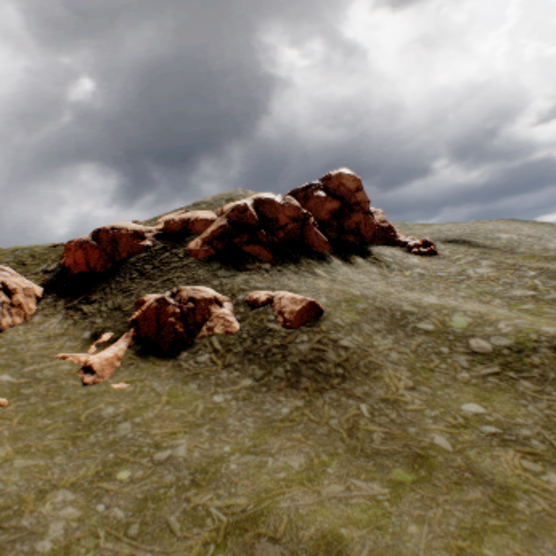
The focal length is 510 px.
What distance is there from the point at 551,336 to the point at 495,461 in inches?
466

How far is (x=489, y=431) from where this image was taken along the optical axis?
24051mm

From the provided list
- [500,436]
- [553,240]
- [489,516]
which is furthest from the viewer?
[553,240]

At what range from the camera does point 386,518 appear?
18978 millimetres

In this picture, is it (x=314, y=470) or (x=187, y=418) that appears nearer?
(x=314, y=470)

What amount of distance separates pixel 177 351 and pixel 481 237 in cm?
5491

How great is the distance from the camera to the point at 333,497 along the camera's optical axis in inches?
789

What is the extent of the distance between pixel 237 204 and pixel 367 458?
950 inches

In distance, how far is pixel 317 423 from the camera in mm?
24639

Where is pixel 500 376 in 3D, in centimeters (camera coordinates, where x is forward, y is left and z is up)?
(2806, -1181, -516)

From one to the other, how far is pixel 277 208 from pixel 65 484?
26.0 m

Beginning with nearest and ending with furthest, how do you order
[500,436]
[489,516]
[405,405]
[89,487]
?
[489,516], [89,487], [500,436], [405,405]

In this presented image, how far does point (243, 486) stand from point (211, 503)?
1.43 m

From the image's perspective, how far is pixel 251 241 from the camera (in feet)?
131

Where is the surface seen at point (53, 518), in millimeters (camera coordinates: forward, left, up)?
(19067, 8103, -8588)

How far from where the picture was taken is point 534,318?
115 ft

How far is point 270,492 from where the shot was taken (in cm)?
2020

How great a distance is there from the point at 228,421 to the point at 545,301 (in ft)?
88.2

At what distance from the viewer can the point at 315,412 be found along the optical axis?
25415mm

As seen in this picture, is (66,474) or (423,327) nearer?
(66,474)

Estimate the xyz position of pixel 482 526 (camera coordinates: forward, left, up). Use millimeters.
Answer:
(18740, -7108, -8567)

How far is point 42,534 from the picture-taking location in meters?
18.3

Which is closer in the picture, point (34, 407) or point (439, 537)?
point (439, 537)
